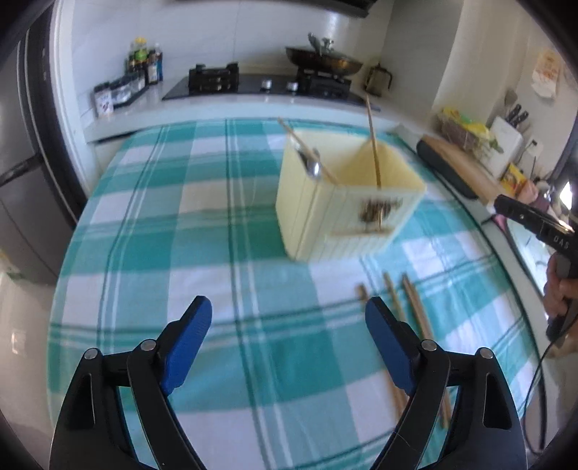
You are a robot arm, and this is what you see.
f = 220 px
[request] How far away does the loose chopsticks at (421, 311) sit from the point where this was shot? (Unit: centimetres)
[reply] ~25.8 cm.
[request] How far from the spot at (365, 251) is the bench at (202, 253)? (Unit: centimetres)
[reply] ~21.5 cm.
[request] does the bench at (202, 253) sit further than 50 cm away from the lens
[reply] Nope.
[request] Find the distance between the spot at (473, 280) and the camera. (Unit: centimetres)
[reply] ~30.9 cm.
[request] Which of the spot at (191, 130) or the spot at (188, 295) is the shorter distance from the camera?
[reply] The spot at (188, 295).
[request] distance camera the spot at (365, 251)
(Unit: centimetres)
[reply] ~29.1 cm.
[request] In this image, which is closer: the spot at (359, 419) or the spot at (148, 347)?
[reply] The spot at (148, 347).
